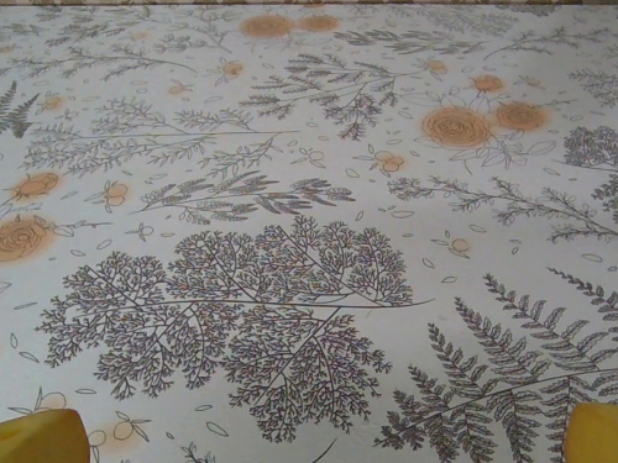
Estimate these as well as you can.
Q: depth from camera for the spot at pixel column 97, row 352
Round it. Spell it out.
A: Nineteen centimetres
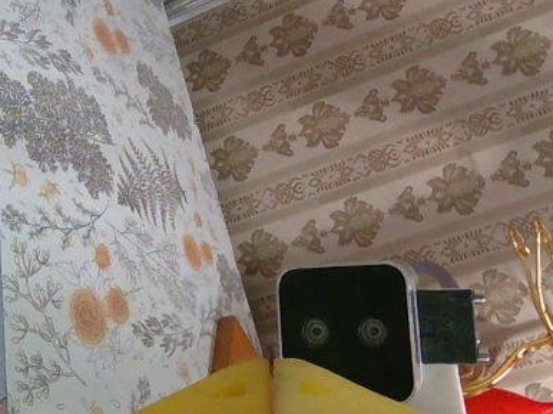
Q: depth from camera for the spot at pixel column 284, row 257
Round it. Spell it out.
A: Seventy-six centimetres
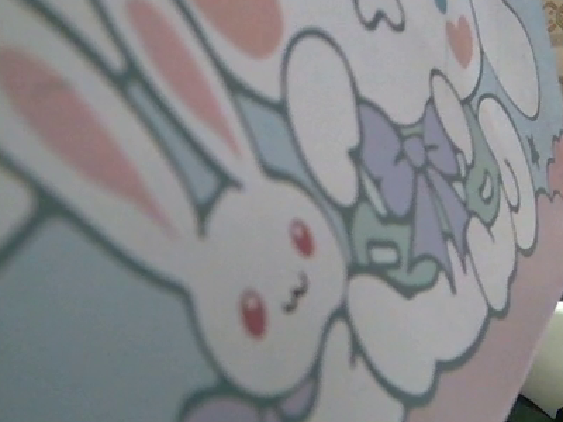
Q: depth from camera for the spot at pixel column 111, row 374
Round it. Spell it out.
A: Five centimetres
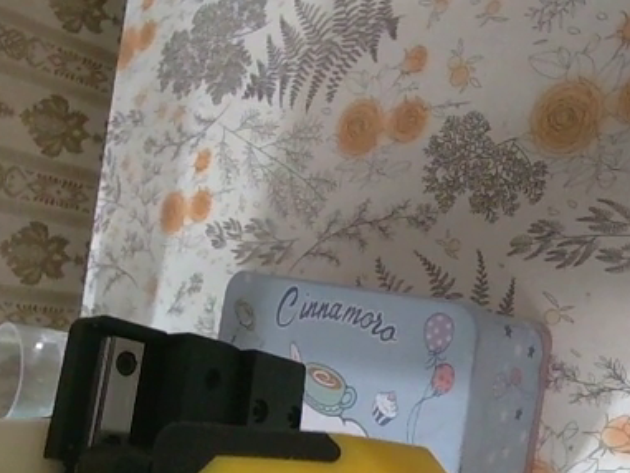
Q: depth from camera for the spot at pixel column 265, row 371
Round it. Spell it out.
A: Eighteen centimetres
